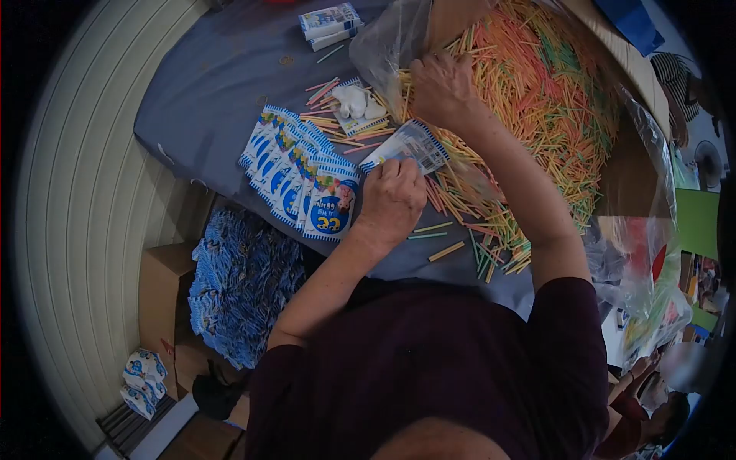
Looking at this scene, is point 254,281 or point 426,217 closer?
point 426,217

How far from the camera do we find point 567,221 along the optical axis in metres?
0.226

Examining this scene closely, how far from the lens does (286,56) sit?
335 mm

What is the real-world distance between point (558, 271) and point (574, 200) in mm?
269

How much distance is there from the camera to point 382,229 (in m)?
0.282

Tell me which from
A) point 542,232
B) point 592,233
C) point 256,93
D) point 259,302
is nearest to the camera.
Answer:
point 542,232

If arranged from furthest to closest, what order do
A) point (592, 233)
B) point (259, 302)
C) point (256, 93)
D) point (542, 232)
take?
point (259, 302)
point (592, 233)
point (256, 93)
point (542, 232)

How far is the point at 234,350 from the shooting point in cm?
53.9

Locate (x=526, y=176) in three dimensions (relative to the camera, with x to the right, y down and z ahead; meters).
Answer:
(0.184, -0.069, 0.242)

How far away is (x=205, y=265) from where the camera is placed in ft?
1.677

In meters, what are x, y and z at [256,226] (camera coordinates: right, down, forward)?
(-0.295, -0.015, 0.526)

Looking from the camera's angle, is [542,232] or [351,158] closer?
[542,232]

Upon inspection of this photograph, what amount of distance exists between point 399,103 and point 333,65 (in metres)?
0.151

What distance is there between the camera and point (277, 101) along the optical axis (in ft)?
1.107

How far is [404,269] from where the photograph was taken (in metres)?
0.352

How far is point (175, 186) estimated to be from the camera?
610 mm

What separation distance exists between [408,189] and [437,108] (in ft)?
0.394

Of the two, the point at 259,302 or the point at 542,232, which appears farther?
the point at 259,302

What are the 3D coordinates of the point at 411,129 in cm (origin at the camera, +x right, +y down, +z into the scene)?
(5.2, -15.6, 33.1)

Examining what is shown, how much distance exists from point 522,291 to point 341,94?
1.527 ft

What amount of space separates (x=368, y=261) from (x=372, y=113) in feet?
0.739

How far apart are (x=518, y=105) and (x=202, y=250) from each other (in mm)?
805

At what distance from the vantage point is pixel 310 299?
12.05 inches
